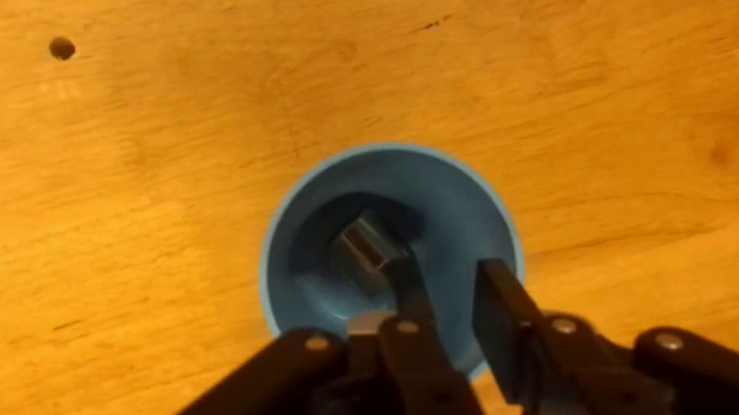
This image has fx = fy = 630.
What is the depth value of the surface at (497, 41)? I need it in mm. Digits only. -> 273
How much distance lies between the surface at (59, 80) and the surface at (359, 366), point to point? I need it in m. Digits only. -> 0.196
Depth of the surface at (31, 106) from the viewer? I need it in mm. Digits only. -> 246
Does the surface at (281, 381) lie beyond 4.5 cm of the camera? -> Yes
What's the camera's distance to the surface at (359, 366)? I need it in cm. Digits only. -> 11.7
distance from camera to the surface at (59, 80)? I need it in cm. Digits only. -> 24.8
